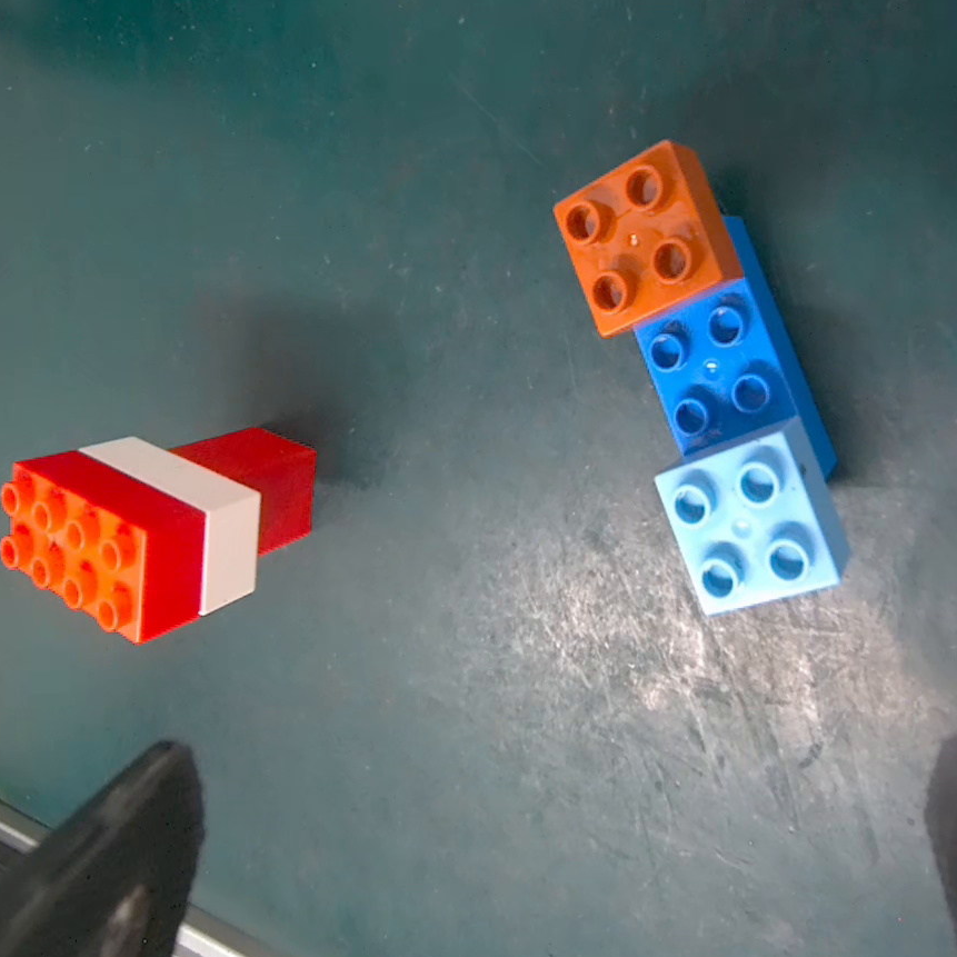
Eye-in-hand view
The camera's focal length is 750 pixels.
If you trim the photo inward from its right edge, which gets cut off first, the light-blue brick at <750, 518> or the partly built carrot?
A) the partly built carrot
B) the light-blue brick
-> B
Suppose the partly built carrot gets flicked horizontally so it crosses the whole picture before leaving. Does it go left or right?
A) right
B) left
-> A
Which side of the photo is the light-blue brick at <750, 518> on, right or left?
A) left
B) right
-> B
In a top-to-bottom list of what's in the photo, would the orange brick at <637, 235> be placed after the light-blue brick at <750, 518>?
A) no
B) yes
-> A
